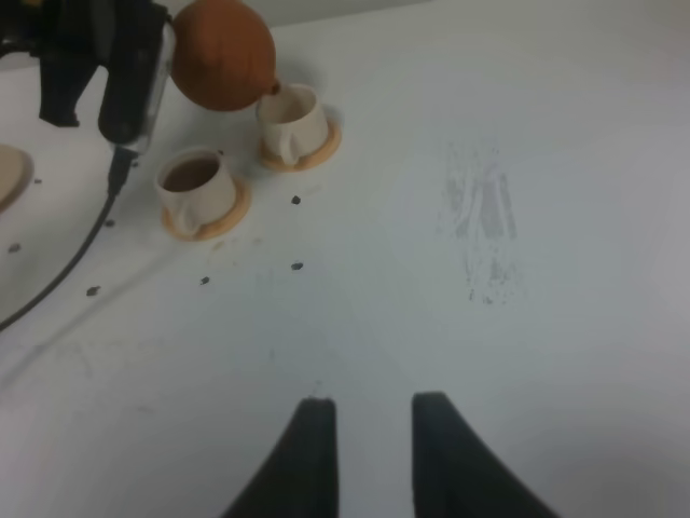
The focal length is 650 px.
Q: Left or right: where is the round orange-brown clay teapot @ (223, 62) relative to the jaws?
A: left
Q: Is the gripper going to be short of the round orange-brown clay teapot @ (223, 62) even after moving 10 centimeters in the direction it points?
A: yes
